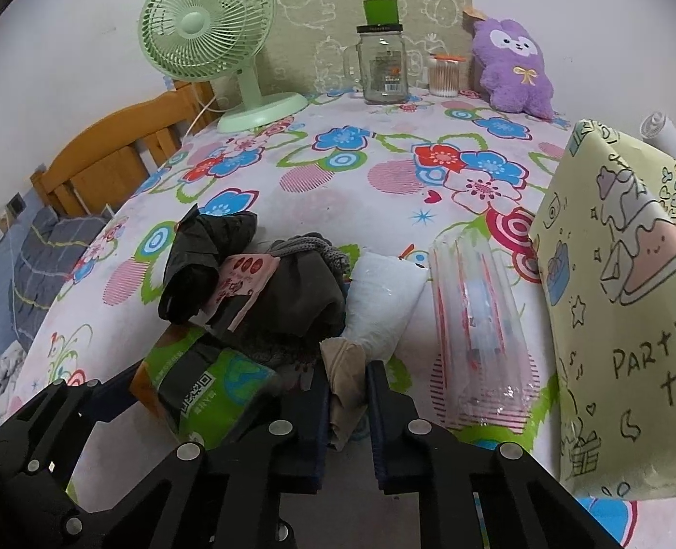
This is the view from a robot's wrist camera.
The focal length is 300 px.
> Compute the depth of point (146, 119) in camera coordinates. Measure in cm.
55.2 cm
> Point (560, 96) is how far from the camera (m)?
0.420 m
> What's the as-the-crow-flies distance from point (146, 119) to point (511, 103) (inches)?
30.7 in
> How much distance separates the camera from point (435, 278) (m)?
0.159 m
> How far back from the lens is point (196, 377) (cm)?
11.3 cm
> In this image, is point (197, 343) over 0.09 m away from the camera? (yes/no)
yes
